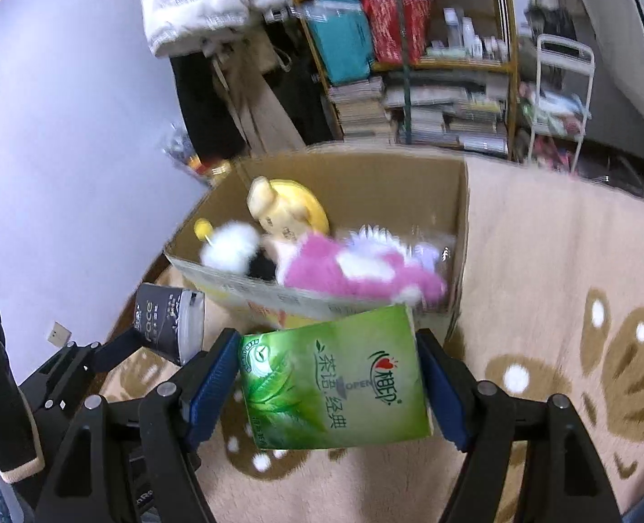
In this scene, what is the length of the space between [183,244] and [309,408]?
0.215 meters

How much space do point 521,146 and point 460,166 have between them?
0.940m

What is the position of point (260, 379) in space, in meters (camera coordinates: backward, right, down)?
(-0.103, -0.024, 0.047)

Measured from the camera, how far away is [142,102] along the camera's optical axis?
0.795 metres

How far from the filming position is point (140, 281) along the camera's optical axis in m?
1.015

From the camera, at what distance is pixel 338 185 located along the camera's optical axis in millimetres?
273

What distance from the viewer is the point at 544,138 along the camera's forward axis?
0.767 metres

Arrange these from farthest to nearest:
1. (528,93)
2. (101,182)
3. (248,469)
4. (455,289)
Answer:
1. (101,182)
2. (528,93)
3. (248,469)
4. (455,289)

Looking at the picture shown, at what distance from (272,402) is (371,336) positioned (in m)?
0.047

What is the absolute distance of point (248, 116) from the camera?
923mm

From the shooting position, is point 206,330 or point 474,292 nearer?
point 474,292

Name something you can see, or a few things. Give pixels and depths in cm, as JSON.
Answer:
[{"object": "pink plush toy", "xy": [355, 271], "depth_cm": 19.1}, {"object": "small yellow ball", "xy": [204, 228], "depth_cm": 22.4}, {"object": "white fluffy toy", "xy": [230, 246], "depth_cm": 21.3}, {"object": "green tissue pack", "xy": [334, 376], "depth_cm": 9.5}, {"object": "yellow plush toy", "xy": [282, 212], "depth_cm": 25.1}]

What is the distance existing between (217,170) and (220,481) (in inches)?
41.53

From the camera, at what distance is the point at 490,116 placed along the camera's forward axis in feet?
2.476

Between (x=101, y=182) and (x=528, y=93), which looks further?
(x=101, y=182)

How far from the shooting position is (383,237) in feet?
0.788

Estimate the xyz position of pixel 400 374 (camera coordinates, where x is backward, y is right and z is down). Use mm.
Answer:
(-88, 27, 39)

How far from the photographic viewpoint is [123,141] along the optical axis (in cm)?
79.3
